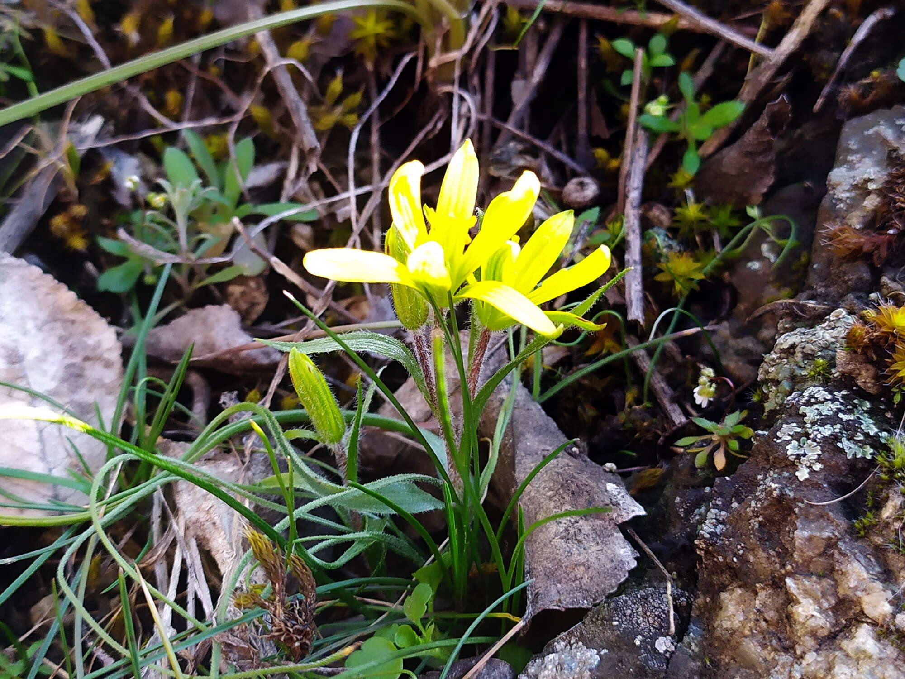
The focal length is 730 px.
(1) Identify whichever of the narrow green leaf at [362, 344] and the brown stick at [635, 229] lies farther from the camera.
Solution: brown stick
